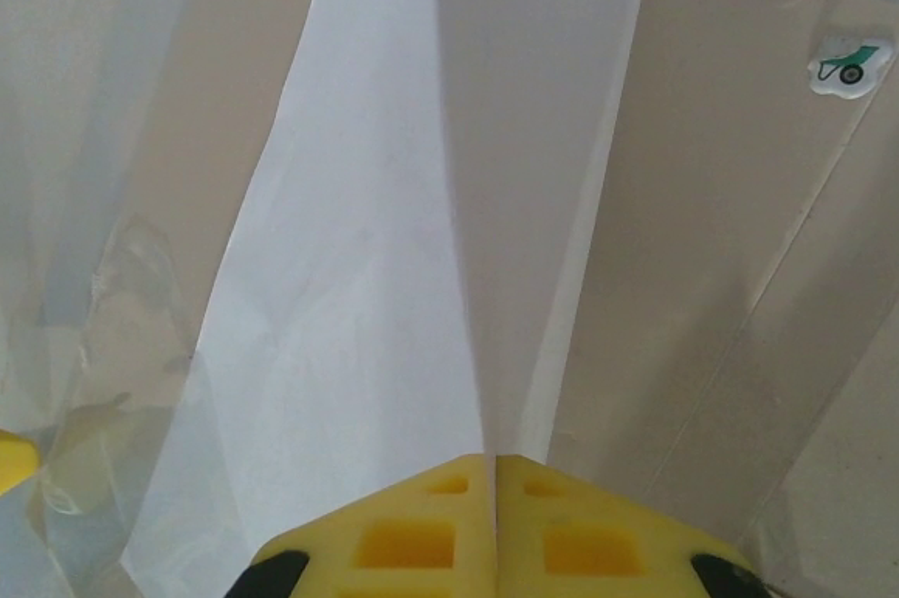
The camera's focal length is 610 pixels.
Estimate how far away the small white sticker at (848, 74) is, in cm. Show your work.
Actual size ≈ 1.1 cm
Edge pixels: (847, 98), (852, 38)
Apparent size = sqrt((852 - 847)^2 + (98 - 38)^2) = 60 px
Distance from the camera = focal length * actual size / apparent size = 610 * 1.1 / 60 = 11.2 cm
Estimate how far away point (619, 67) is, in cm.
13.5
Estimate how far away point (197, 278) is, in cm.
22.5
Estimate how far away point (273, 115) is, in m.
0.205
